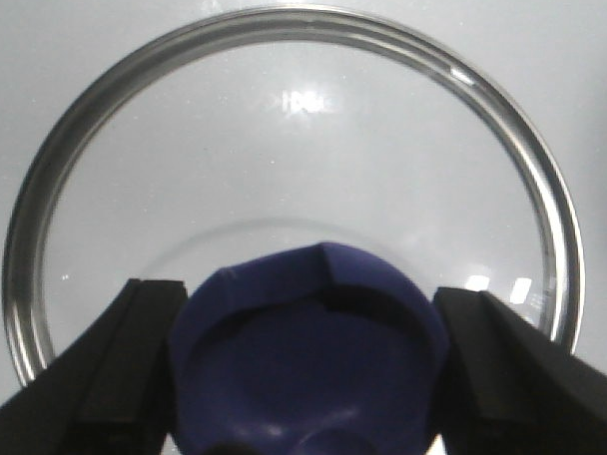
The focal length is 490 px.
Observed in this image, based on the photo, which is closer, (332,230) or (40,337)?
(40,337)

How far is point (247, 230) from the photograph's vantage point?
22.9 cm

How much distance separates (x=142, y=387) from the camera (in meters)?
0.08

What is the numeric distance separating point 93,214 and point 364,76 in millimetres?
142

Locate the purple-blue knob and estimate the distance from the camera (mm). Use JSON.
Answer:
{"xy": [307, 355], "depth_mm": 91}

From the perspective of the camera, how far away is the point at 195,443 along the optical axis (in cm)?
8.9

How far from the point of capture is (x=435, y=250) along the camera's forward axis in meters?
0.23

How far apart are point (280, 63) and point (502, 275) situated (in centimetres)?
14.7

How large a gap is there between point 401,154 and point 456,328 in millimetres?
149

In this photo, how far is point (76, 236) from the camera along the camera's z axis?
0.736ft

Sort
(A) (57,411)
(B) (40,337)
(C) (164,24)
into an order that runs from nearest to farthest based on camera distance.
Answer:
(A) (57,411) < (B) (40,337) < (C) (164,24)

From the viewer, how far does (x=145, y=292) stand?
101 mm

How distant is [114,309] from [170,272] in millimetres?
134

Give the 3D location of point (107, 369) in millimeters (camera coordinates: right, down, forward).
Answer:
(-32, 23, 82)

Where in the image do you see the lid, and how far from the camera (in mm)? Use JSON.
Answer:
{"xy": [288, 106], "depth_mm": 230}

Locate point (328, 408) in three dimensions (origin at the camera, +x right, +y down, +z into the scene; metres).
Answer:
(0.005, 0.033, 0.091)

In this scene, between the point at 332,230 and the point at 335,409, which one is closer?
the point at 335,409

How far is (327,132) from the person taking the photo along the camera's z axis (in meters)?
0.23

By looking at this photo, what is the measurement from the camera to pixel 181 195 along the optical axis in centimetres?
22.7
